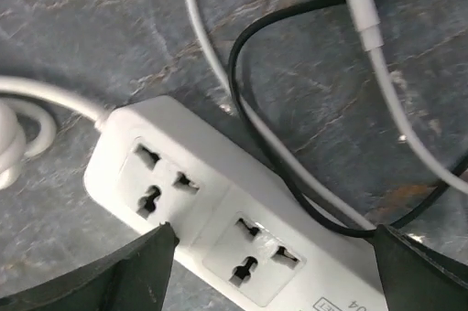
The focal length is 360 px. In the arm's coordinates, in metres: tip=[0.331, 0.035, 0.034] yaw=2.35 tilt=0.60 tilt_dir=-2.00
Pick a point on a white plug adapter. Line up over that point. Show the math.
White plug adapter: pixel (161, 166)
Going straight down, the gripper lands at: (274, 235)
Gap right in the picture ~ -0.044 m
Gap up in the picture ~ 0.029 m
Picture right, in the arm's axes = (cos(yaw), sin(yaw)) = (cos(2.35), sin(2.35)) = (-0.703, 0.711)
Picture up, in the arm's axes = (-sin(yaw), cos(yaw)) = (-0.711, -0.703)
Move = gap right * picture right + gap up * picture up = -0.044 * (-0.703, 0.711) + 0.029 * (-0.711, -0.703) = (0.010, -0.052) m
Goal = tip + move = (0.331, 0.035) + (0.010, -0.052) = (0.341, -0.017) m
Length of the move = sqrt(0.010**2 + (-0.052)**2) = 0.053 m
Lined up already (within 0.02 m)? 0.053 >= 0.02, so no
